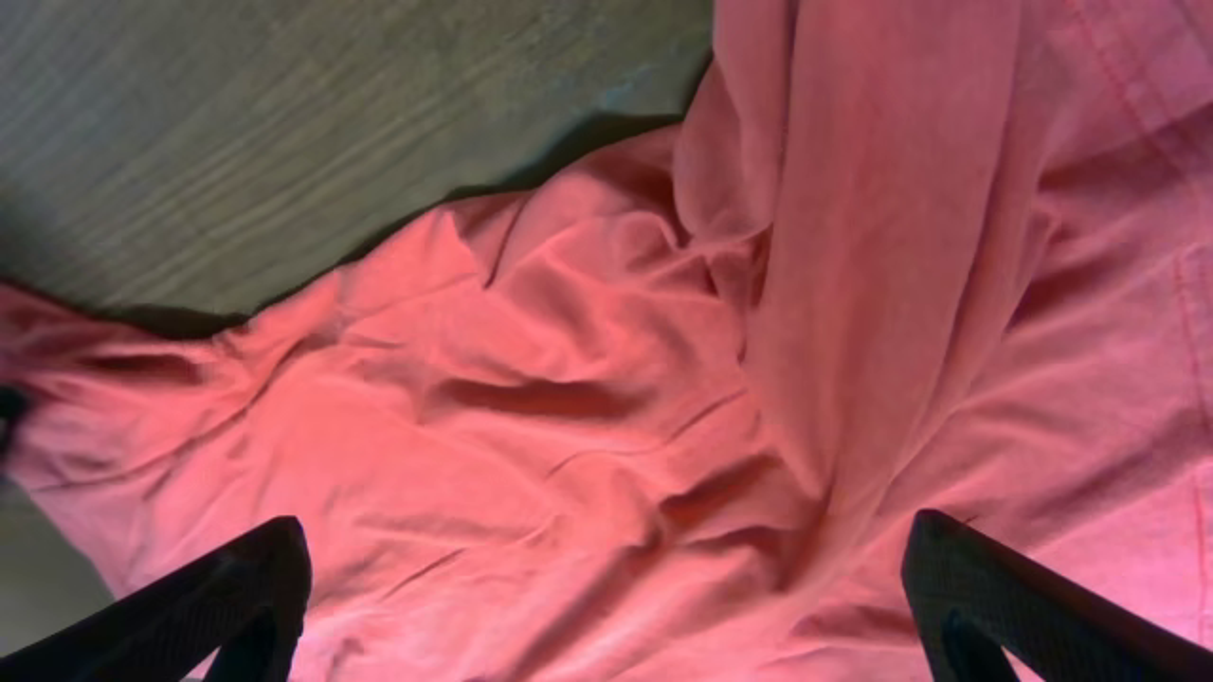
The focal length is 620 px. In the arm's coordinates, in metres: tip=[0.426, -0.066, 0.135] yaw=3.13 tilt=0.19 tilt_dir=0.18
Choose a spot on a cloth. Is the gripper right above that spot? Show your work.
Cloth: at (603, 417)
Going straight down, the gripper lands at: (676, 261)
Gap right in the picture ≈ -0.027 m
Gap up in the picture ≈ -0.074 m
Picture right, in the arm's axes = (cos(yaw), sin(yaw)) = (cos(3.13), sin(3.13)) = (-1.000, 0.012)
Picture up, in the arm's axes = (-sin(yaw), cos(yaw)) = (-0.012, -1.000)
Move = gap right · picture right + gap up · picture up = -0.027 · (-1.000, 0.012) + (-0.074) · (-0.012, -1.000) = (0.028, 0.074) m
Target = tip + move = (0.426, -0.066) + (0.028, 0.074) = (0.454, 0.008) m
Length of the move = √(0.028² + 0.074²) = 0.079 m
Lined up (within 0.02 m)? 0.079 ≥ 0.02, so no
